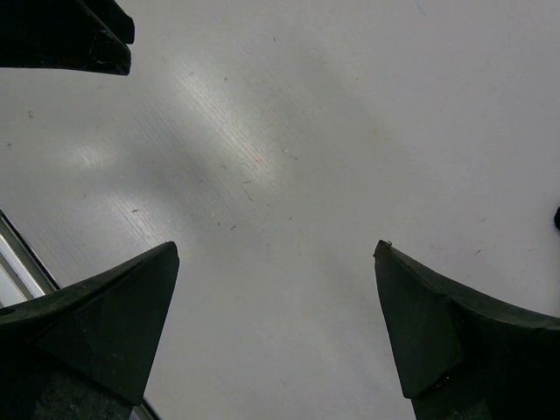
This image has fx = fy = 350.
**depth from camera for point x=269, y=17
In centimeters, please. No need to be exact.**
41 cm from the camera.

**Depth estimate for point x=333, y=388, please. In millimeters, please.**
358 mm, roughly.

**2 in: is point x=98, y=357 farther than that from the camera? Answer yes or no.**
Yes

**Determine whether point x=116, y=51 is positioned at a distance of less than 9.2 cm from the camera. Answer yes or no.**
No

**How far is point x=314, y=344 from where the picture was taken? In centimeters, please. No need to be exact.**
Roughly 36 cm.

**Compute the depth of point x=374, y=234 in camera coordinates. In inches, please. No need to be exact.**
Close to 15 in.

